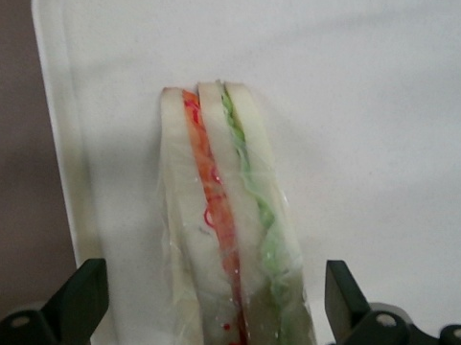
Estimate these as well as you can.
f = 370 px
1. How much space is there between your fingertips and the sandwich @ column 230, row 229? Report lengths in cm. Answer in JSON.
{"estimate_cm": 2.3}
